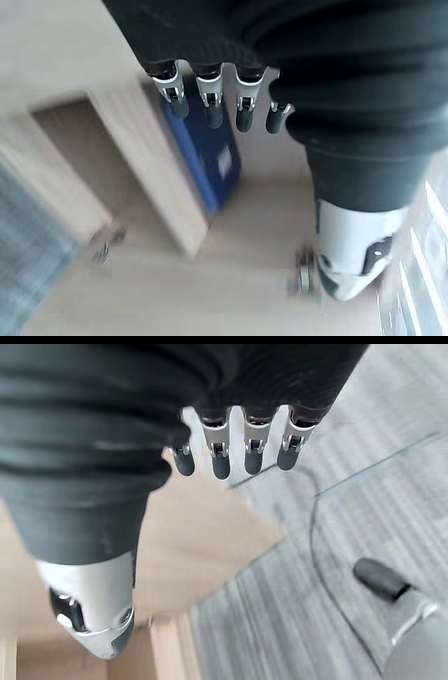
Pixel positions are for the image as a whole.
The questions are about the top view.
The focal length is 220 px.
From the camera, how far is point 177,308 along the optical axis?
0.464m

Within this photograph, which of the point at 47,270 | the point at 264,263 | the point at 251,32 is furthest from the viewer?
the point at 47,270

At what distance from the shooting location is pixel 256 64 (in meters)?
0.079

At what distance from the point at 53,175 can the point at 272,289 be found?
63.5cm

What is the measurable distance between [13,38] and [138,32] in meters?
0.362

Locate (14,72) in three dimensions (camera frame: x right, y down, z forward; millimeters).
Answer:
(-322, -161, 326)

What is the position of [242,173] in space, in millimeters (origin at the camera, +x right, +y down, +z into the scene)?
(45, -19, 718)

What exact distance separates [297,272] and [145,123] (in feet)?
1.371

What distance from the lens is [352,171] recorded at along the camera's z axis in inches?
2.53

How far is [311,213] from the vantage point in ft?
1.763

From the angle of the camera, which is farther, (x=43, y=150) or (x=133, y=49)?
(x=43, y=150)

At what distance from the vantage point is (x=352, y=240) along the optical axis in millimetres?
79

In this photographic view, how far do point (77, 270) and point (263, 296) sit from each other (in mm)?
522

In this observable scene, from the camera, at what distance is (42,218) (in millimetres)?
640

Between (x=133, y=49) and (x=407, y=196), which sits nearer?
(x=407, y=196)

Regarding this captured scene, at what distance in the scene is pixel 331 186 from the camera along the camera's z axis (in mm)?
72

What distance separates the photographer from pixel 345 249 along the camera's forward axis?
0.083m

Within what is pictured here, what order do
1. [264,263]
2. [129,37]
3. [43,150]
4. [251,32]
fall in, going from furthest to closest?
[43,150]
[264,263]
[129,37]
[251,32]

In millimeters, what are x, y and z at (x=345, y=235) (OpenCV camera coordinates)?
(42, 21, 80)

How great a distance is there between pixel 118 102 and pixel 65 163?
398 mm

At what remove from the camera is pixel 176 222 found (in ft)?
1.648

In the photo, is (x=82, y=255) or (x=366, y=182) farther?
(x=82, y=255)

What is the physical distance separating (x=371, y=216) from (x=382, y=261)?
0.89 inches
